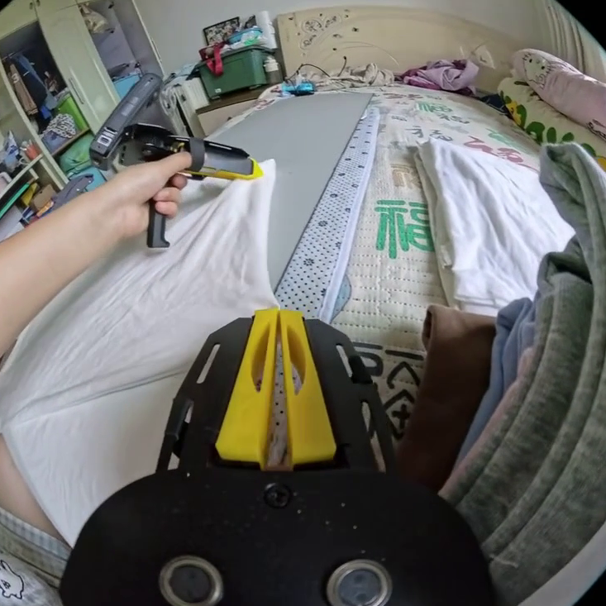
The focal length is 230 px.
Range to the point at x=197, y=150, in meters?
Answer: 0.235 m or so.
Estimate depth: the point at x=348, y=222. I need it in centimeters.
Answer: That's 27.5 cm.
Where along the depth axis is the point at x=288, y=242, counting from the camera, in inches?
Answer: I'd estimate 10.5 in.
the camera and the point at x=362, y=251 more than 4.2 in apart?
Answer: Yes
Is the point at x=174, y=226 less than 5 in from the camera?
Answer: No
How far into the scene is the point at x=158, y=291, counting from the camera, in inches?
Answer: Close to 9.7 in.
